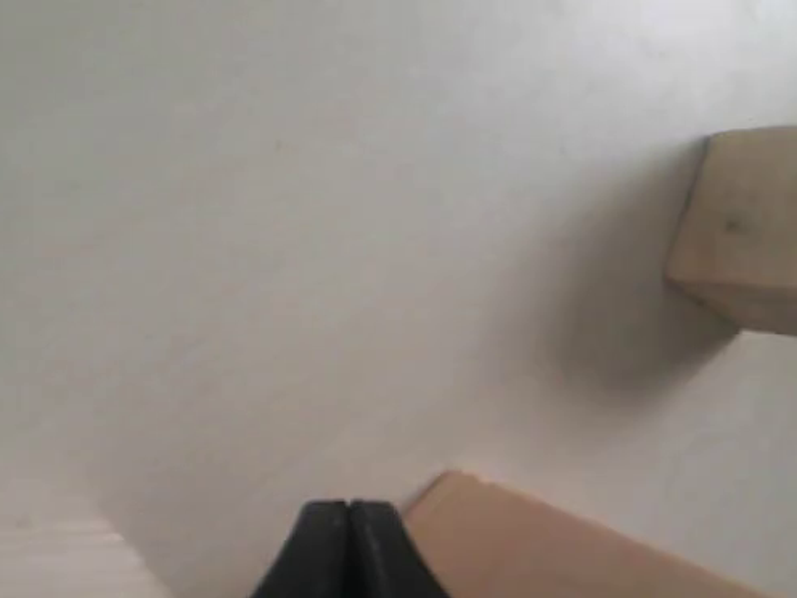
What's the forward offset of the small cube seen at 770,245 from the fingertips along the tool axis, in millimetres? Looks like 74 mm.
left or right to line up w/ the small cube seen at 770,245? Right, as far as I can tell.
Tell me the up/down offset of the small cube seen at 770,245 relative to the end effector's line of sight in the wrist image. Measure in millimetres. It's 31 mm up.
